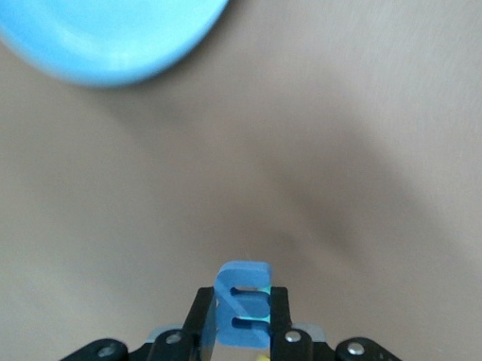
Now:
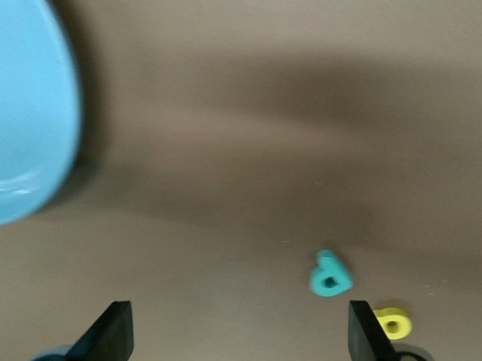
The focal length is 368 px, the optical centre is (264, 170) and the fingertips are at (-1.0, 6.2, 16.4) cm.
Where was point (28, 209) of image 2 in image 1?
[81, 74]
